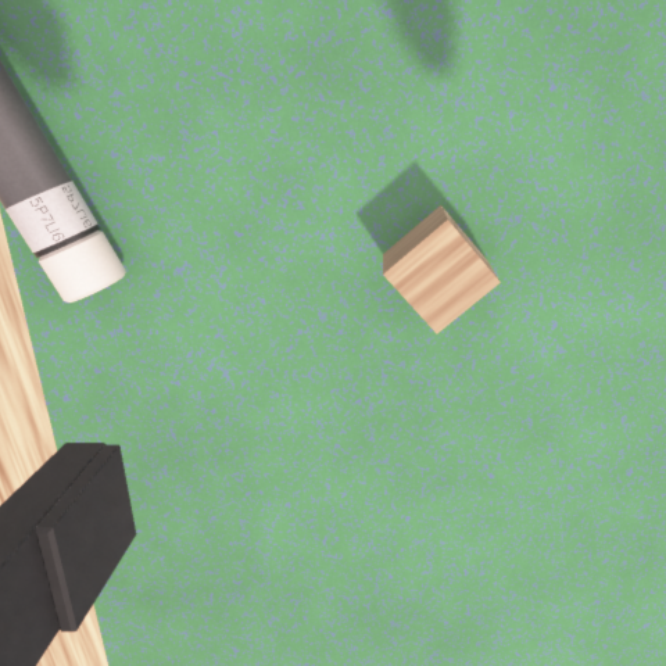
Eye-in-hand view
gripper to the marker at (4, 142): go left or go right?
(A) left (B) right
(A) left
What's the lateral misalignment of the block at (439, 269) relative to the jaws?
Right: 0.3 cm.
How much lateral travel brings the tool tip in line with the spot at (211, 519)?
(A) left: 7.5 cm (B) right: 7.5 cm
(A) left: 7.5 cm
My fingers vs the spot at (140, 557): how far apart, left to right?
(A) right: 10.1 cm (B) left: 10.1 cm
(B) left: 10.1 cm
